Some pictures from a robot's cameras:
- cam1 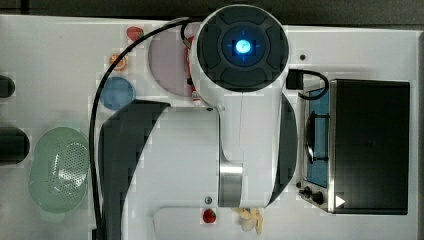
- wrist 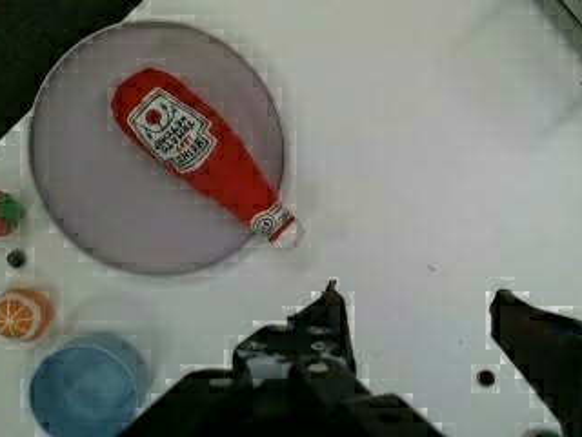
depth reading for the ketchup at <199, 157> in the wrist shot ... 483 millimeters.
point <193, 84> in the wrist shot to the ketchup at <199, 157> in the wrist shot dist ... 82 millimeters.
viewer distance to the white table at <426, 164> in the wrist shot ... 539 millimeters.
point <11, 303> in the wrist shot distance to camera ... 526 millimeters.
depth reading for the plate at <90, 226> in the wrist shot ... 536 millimeters.
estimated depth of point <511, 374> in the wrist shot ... 533 millimeters.
